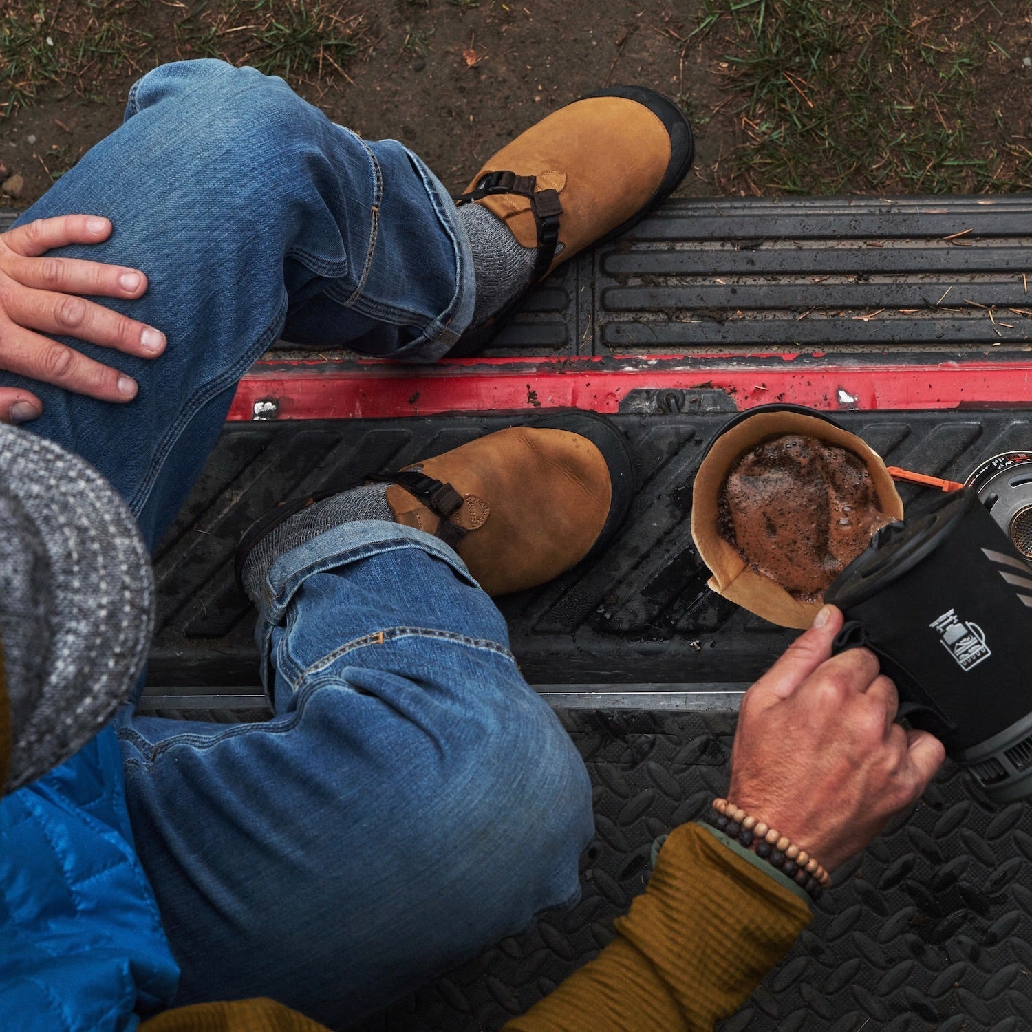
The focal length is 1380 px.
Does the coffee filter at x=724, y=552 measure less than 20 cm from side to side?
yes
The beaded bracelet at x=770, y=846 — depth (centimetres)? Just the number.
68.5
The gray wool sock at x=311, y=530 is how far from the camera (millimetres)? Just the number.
838
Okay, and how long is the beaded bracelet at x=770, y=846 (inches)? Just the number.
2.7
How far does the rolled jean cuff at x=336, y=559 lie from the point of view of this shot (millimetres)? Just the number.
796
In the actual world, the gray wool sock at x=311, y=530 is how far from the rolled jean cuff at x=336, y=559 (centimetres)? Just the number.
5.0
